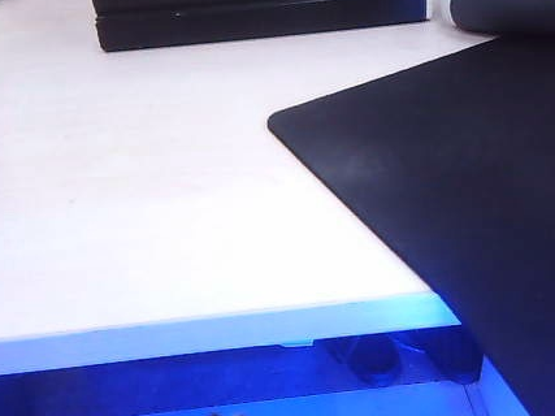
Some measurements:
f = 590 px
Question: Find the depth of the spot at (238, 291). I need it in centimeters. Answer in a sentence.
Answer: The spot at (238, 291) has a depth from the camera of 28 cm.

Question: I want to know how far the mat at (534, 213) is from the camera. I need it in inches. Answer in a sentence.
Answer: The mat at (534, 213) is at a depth of 12 in.

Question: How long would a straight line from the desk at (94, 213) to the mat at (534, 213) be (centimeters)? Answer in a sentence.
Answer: The real-world distance between the desk at (94, 213) and the mat at (534, 213) is approximately 24 cm.

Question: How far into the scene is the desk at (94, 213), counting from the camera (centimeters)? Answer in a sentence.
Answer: The z-distance from the camera to the desk at (94, 213) is 34 cm.

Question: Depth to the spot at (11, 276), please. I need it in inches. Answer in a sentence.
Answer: The range from the camera to the spot at (11, 276) is 12 in.

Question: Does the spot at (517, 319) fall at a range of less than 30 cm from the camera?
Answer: Yes

